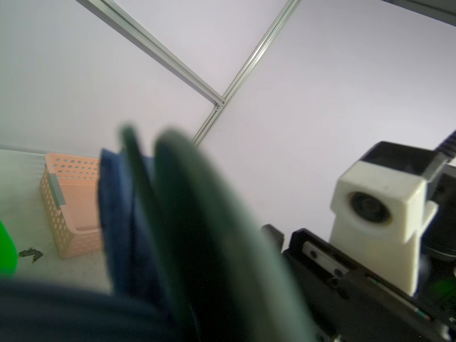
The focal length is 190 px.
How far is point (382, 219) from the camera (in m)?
0.10
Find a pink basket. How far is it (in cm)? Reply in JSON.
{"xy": [71, 172], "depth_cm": 47.7}
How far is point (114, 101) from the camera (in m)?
0.57
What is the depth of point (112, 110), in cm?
58.7
